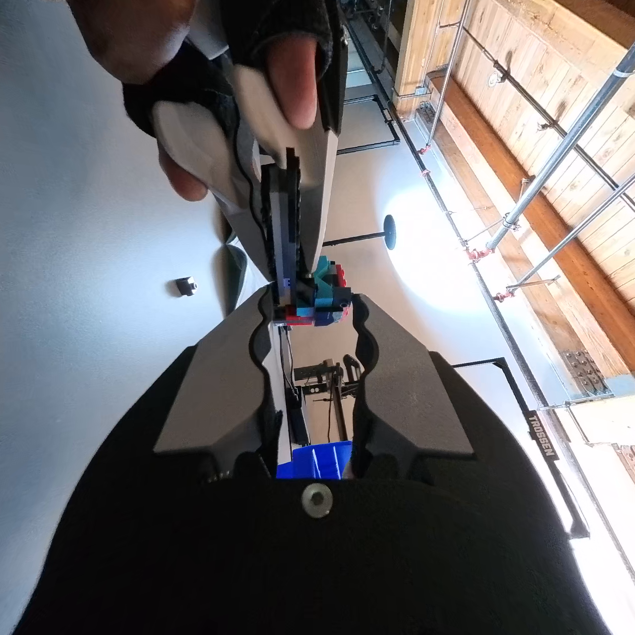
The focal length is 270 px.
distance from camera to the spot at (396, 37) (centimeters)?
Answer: That's 444.1 cm.
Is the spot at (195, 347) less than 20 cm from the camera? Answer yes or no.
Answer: Yes
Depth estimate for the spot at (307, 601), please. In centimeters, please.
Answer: I'd say 3.9 cm.
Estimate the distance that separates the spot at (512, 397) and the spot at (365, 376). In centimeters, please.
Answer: Somewhere around 319.0 cm.
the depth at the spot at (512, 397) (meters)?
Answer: Approximately 2.563 m.
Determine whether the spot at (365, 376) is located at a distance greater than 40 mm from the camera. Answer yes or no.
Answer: Yes
